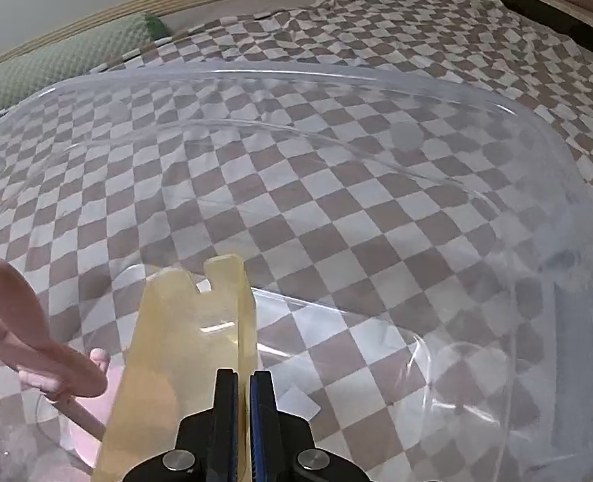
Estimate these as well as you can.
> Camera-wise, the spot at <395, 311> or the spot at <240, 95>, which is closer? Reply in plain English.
That would be the spot at <240, 95>.
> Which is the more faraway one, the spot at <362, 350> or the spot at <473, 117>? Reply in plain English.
Farther: the spot at <362, 350>
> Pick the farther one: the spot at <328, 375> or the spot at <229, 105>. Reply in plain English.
I think the spot at <328, 375>.
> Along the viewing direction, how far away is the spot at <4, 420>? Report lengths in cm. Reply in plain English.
The camera is 27 centimetres from the spot at <4, 420>.
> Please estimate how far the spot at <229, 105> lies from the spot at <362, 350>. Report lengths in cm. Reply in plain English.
I get 21 centimetres.
